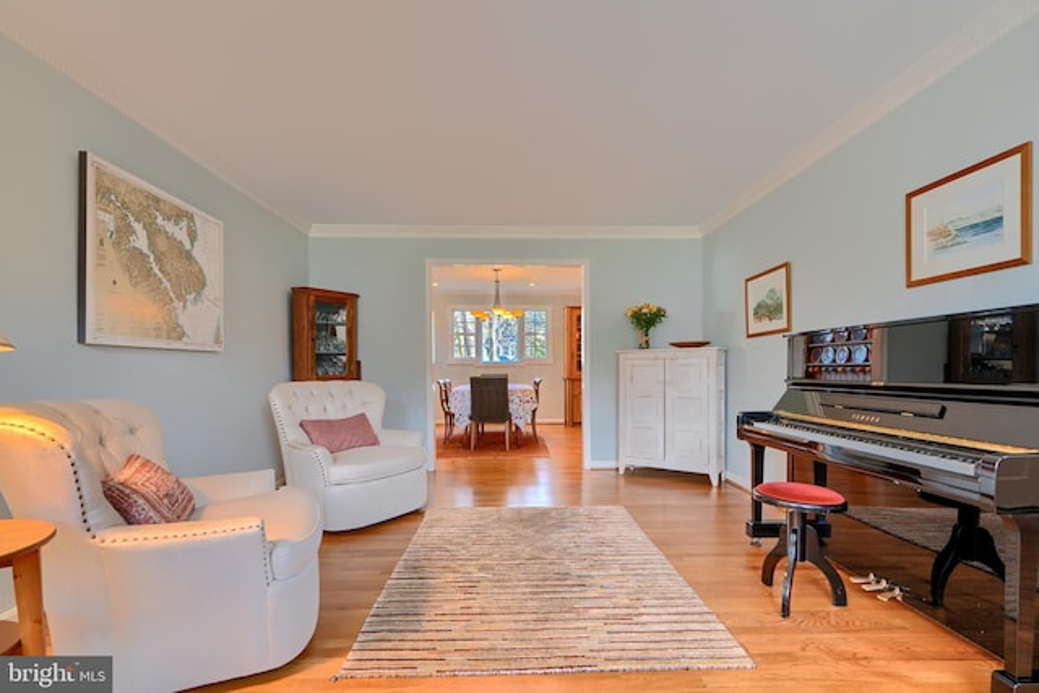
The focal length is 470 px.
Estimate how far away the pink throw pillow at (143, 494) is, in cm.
167.0
